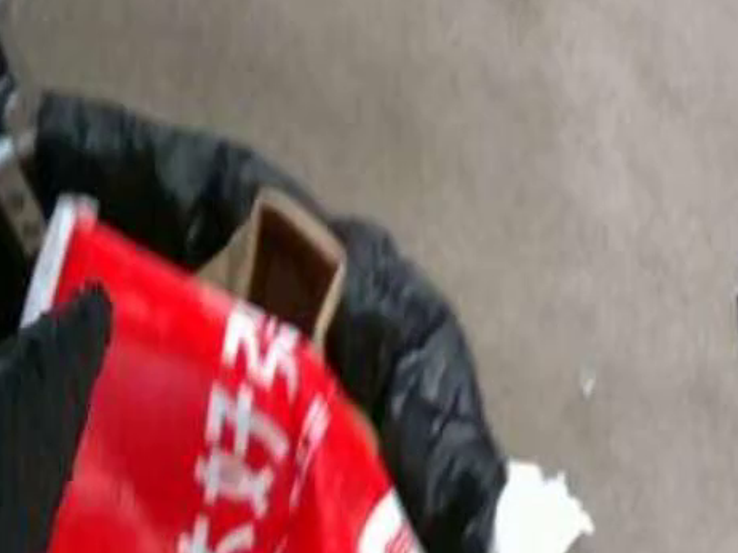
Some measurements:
Query: Need depth of the spot at (524, 376) from the camera.
Result: About 793 mm.
Query: Which object lies further away from the lens, the spot at (0, 235) or the spot at (417, 213)?
Result: The spot at (417, 213).
Query: Are the camera and the spot at (489, 15) separated by more than 400 mm?
Result: Yes.
Query: Estimate how far from the lens the spot at (436, 136) is.
Result: About 860 mm.
Query: Give me the range from the camera to the spot at (508, 266).
Result: About 842 mm.
Query: Tell me the distance between the camera and the spot at (181, 493).
Result: About 144 mm.
Query: The spot at (181, 493) and the spot at (0, 235): distance?
Result: About 161 mm.
Query: What's the straight distance from the spot at (508, 266) over to the spot at (417, 213)?
Result: About 118 mm.
